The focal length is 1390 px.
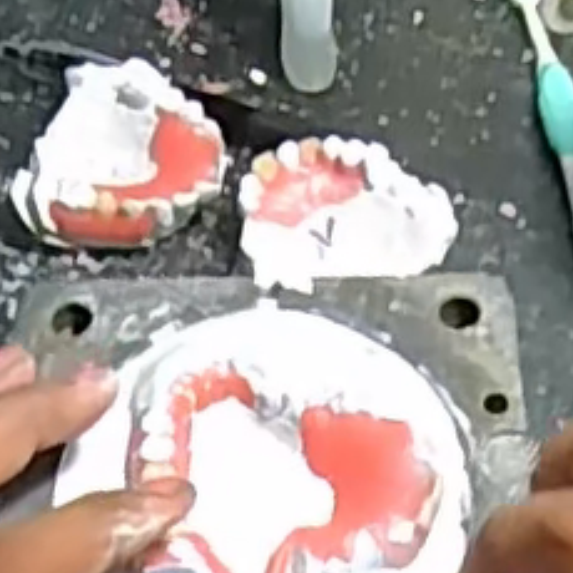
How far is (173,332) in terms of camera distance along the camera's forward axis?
1.172 ft

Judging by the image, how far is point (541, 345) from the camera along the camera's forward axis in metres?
0.402

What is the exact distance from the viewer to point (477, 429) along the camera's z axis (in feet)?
1.099

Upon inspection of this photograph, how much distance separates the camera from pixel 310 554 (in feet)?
1.028

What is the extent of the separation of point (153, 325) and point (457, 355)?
78 millimetres

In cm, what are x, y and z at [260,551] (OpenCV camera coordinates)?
(-0.6, 6.2, 32.3)

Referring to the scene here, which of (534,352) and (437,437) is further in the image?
(534,352)

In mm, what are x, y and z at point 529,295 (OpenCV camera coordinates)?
(73, 3, 415)

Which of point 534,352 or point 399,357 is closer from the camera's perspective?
point 399,357

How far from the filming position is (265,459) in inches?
13.40

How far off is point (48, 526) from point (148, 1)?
267 mm

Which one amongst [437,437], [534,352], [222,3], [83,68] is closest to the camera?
[437,437]

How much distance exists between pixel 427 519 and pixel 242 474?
4.8 cm

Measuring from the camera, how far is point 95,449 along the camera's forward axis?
34.1 centimetres

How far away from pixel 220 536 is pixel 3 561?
0.069 meters

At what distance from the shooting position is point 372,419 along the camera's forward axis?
1.096 ft

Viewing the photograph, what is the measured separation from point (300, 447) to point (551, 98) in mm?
171

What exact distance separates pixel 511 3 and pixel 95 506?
0.278 meters

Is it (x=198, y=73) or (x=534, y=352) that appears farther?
(x=198, y=73)

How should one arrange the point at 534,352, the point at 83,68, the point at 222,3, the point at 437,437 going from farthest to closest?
the point at 222,3
the point at 83,68
the point at 534,352
the point at 437,437

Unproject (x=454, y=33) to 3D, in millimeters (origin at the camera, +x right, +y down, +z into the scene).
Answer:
(58, -88, 486)

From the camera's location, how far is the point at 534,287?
1.368 feet

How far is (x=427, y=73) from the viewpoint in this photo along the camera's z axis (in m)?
0.474
